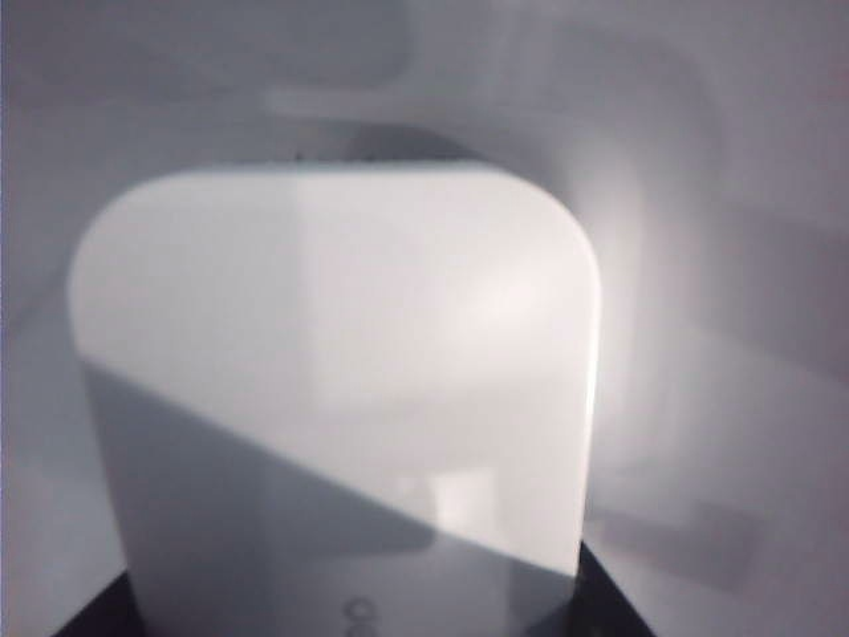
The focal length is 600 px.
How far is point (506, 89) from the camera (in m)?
0.135
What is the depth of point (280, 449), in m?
0.083
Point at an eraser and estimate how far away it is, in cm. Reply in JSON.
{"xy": [332, 398], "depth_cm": 8.1}
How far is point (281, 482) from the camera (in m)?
0.085
